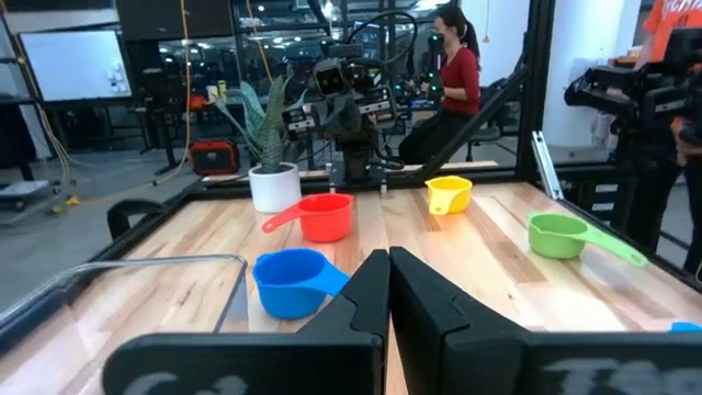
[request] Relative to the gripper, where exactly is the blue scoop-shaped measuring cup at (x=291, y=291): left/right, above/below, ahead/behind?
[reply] 2.9 inches left / 6.0 inches down / 8.2 inches forward.
